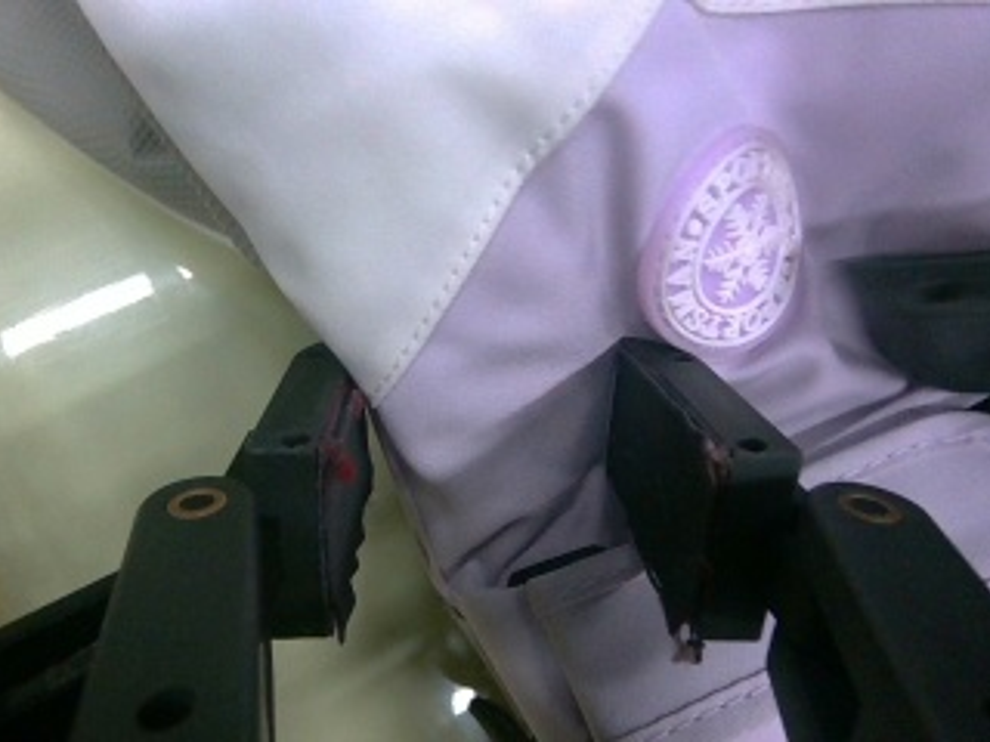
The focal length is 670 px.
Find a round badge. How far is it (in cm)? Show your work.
Location: (719, 264)
Opposite edges: (686, 342), (775, 149)
Apparent size = √((775 - 686)² + (342 - 149)²) = 213 px
Physical size ≈ 2.5 cm
Distance from the camera = focal length · physical size / apparent size = 670 · 2.5 / 213 = 7.9 cm
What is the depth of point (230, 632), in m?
0.051
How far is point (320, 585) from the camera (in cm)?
7.0
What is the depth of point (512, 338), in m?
0.078
